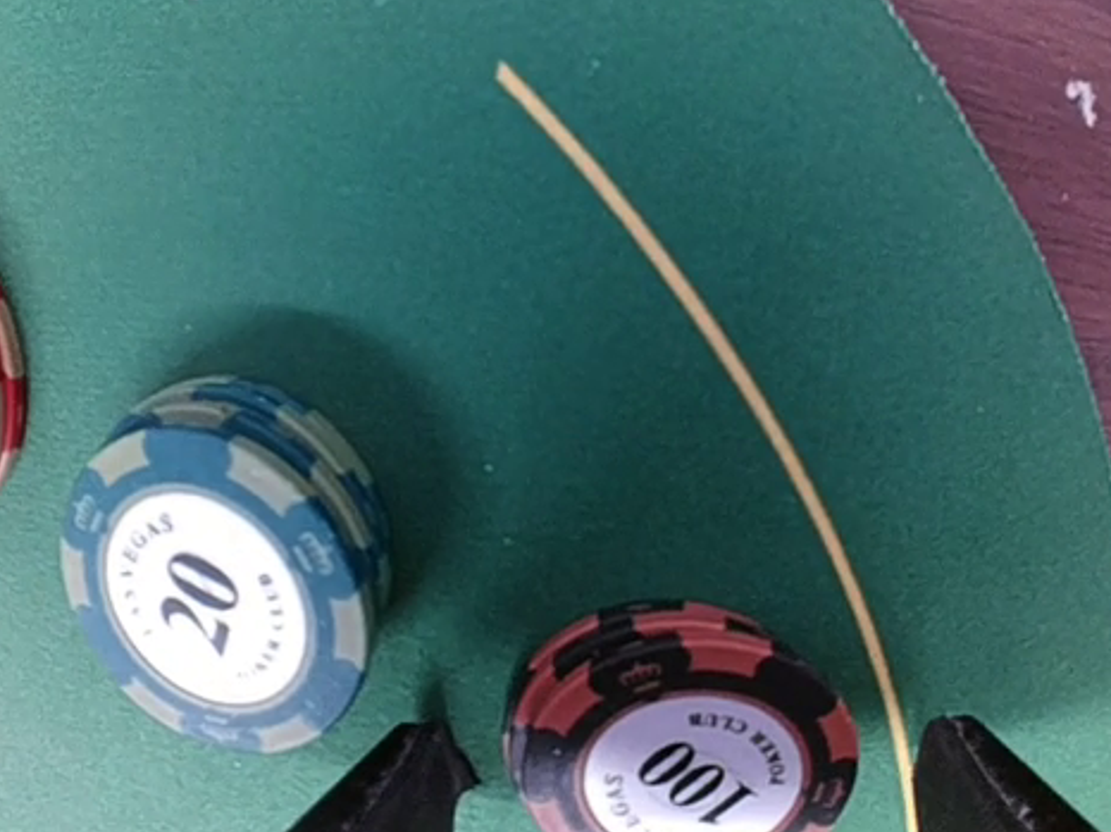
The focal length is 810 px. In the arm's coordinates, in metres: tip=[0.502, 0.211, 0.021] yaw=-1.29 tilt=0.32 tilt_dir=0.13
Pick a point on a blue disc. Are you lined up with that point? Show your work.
Blue disc: pixel (213, 580)
Spot straight below the gripper: (685, 770)
Error right in the image ≈ -0.050 m
Error up in the image ≈ 0.031 m
Image right, in the arm's axes = (cos(yaw), sin(yaw)) = (cos(-1.29), sin(-1.29)) = (0.277, -0.961)
Image up, in the arm's axes = (-sin(yaw), cos(yaw)) = (0.961, 0.277)
Move = error right * image right + error up * image up = -0.050 * (0.277, -0.961) + 0.031 * (0.961, 0.277) = (0.016, 0.057) m
Target = tip + move = (0.502, 0.211) + (0.016, 0.057) = (0.518, 0.268) m
Length of the move = sqrt(0.016^2 + 0.057^2) = 0.059 m
Lined up (within 0.02 m)? 0.059 >= 0.02, so no
